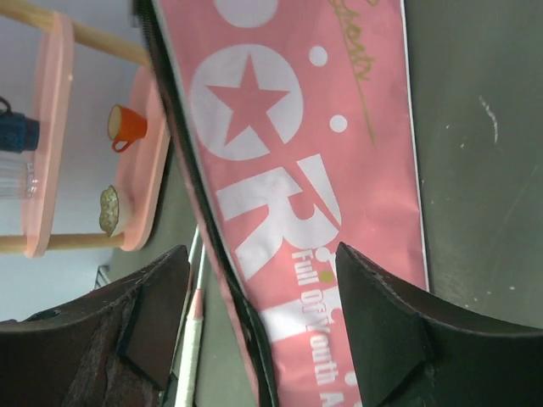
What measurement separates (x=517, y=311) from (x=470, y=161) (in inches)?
4.72

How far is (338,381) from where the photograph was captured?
28.2 centimetres

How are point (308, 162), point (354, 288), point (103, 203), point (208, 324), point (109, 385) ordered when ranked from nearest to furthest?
point (109, 385) < point (354, 288) < point (308, 162) < point (208, 324) < point (103, 203)

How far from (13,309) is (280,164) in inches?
32.14

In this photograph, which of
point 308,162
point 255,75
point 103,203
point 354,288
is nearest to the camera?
point 354,288

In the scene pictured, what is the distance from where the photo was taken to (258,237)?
27.8cm

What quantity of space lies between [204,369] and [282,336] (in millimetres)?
291

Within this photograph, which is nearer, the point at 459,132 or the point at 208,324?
the point at 459,132

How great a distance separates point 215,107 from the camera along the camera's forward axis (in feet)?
0.81

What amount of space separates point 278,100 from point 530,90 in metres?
0.19

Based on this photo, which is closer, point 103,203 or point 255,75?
point 255,75

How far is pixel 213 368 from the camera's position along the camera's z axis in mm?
500

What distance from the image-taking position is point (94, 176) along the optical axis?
30.18 inches

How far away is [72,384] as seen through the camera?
6.4 cm

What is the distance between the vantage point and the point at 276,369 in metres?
0.29

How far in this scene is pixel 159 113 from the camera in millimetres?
596

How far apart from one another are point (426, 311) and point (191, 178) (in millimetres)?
208

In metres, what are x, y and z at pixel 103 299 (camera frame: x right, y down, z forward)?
(-0.042, 0.023, 0.082)

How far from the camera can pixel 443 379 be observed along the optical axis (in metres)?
0.06

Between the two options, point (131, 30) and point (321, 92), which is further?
point (131, 30)

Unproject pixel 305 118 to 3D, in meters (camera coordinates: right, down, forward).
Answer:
(0.027, -0.071, 0.267)

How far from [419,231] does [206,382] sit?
1.332 feet

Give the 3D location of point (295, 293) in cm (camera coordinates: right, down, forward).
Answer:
(2.1, 7.5, 28.4)
